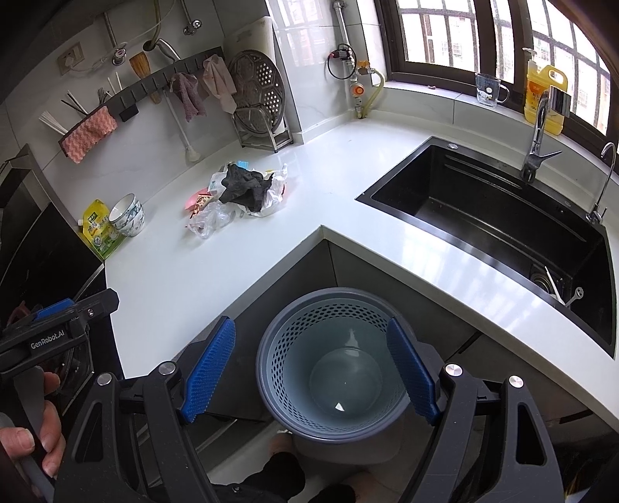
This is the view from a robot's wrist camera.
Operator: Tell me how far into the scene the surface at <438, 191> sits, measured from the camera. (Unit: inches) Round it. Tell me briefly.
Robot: It's roughly 27 inches from the lens.
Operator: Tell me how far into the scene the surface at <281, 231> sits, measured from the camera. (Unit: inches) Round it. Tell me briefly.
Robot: 18 inches.
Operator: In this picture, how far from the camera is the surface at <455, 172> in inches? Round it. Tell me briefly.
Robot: Maybe 23 inches.
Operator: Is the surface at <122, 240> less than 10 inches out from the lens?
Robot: Nope.
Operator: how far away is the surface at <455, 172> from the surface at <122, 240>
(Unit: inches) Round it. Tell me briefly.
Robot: The distance is about 43 inches.
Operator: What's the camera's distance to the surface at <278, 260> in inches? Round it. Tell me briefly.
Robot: Somewhere near 16 inches.
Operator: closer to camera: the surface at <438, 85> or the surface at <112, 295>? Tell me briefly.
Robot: Should be the surface at <112, 295>.
